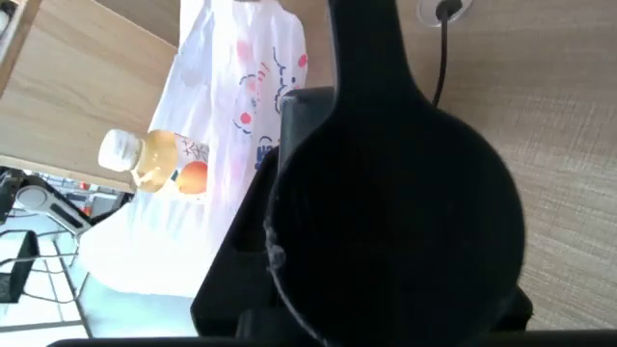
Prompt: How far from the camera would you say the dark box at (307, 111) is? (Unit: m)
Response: approximately 0.083 m

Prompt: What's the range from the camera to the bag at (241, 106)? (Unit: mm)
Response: approximately 333 mm

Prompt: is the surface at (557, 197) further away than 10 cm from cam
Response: yes

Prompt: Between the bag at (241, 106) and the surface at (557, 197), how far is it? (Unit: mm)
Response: approximately 285 mm

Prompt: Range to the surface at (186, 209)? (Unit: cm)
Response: approximately 44.2 cm

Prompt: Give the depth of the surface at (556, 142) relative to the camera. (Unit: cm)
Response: approximately 23.3 cm

